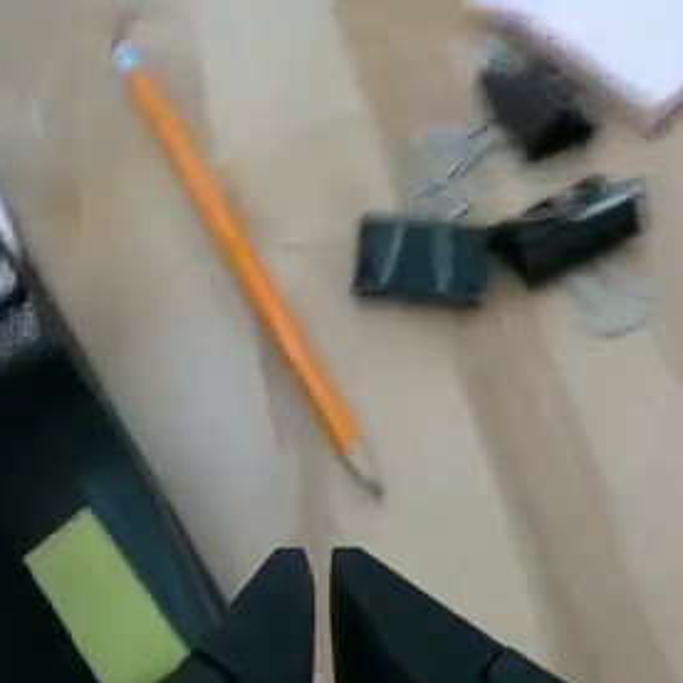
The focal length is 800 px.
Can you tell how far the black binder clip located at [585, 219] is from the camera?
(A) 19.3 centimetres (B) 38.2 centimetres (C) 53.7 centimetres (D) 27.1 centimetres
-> A
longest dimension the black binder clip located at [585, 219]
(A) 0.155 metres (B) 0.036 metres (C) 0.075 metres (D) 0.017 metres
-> B
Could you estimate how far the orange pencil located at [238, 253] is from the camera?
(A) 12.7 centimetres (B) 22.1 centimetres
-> B
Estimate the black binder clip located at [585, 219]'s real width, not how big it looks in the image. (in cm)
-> 1.7 centimetres
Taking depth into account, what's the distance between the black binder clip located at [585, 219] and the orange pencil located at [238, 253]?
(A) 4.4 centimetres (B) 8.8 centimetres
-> B
